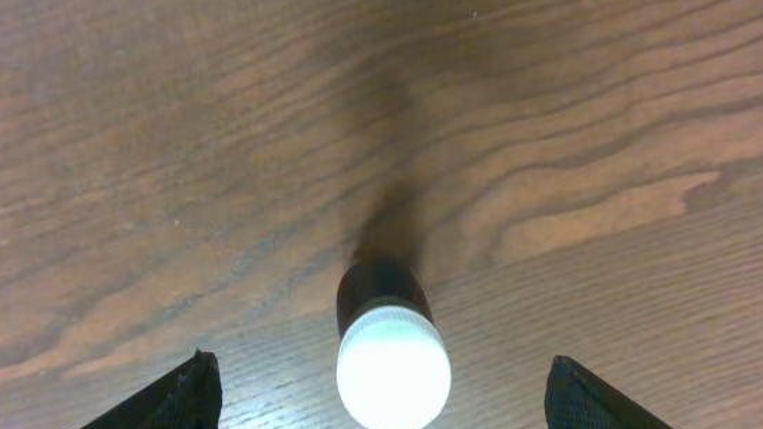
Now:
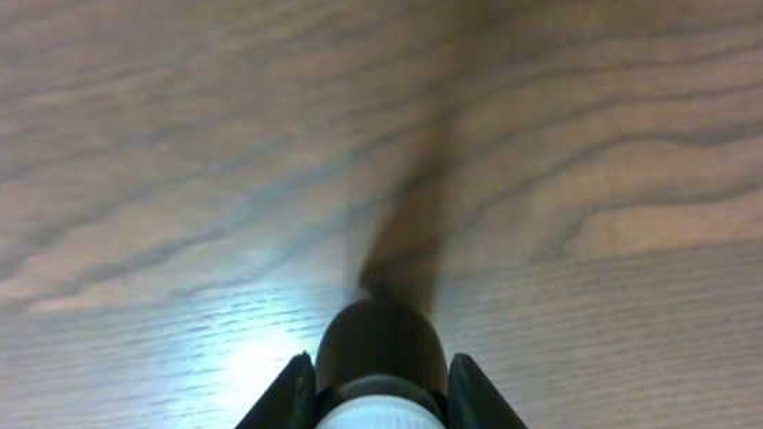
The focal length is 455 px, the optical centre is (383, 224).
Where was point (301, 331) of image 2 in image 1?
[296, 359]
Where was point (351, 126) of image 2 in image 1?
[318, 188]
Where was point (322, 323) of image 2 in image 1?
[312, 349]
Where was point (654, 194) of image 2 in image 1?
[548, 207]
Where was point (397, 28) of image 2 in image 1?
[343, 116]
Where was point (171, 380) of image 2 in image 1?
hidden
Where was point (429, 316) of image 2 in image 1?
hidden
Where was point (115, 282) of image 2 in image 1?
[139, 339]
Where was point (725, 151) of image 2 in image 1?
[589, 169]
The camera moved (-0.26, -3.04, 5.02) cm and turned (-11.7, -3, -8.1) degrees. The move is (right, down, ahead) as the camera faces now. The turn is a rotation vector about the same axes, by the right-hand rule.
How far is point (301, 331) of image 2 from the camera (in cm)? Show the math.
In image 1: (296, 359)
Lens distortion: small
With the camera's turn undone = (296, 359) rotated by (11.7, 3, 8.1) degrees = (312, 251)
Disparity in y = 251 - 331 = -80 px
Pixels from centre = 251 - 224 = 27 px
Depth = (focal length * move down - pixels from centre * move ahead) / disparity = (455 * (-3.04) - 27 * 5.02) / (-80) = (-1383.2 - 135.54) / (-80) = -1518.74 / (-80) = 19.0 cm
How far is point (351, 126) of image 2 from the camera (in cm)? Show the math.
In image 1: (318, 188)
Lens distortion: small
With the camera's turn undone = (318, 188) rotated by (11.7, 3, 8.1) degrees = (353, 85)
Disparity in y = 85 - 126 = -41 px
Pixels from centre = 85 - 224 = -139 px
Depth = (focal length * move down - pixels from centre * move ahead) / disparity = (455 * (-3.04) - (-139) * 5.02) / (-41) = (-1383.2 - (-697.78)) / (-41) = -685.42 / (-41) = 16.7 cm
